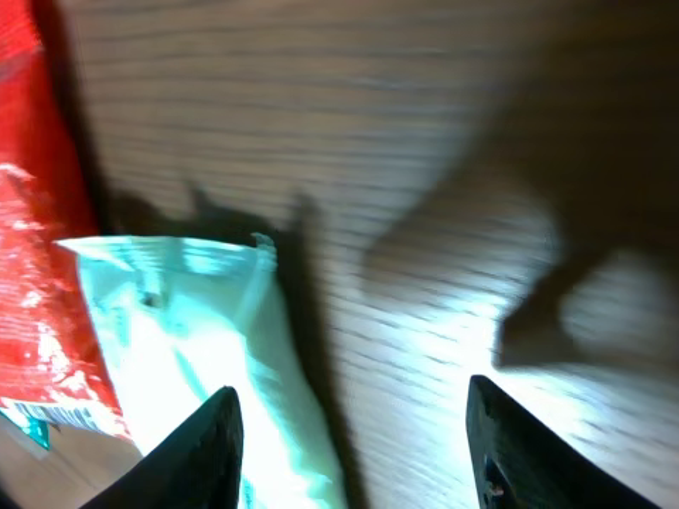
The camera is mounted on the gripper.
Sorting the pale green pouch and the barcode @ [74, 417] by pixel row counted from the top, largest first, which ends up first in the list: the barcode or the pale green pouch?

the barcode

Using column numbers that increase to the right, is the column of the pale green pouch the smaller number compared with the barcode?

no

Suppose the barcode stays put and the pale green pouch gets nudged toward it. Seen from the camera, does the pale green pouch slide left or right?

left

